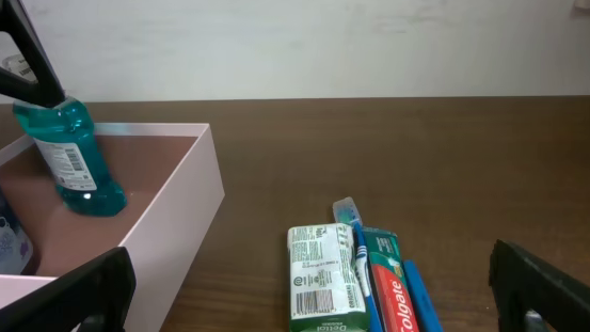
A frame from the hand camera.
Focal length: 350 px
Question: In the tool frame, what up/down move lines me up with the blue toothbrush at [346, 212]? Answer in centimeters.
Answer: 13.9 down

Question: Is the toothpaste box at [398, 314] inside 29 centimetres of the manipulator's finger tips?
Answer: yep

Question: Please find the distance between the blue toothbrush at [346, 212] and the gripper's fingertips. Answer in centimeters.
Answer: 25.6

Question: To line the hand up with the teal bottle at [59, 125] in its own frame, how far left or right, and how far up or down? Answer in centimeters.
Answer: 22.2 left; 4.9 down

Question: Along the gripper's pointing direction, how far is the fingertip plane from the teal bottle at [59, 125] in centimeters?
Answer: 21.9

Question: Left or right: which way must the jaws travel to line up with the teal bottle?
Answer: left

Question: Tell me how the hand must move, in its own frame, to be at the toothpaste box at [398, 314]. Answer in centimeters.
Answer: 6.9 right; 14.1 down; 9.7 forward

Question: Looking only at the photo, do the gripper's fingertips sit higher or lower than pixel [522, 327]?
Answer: higher

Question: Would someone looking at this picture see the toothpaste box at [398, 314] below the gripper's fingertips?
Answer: yep

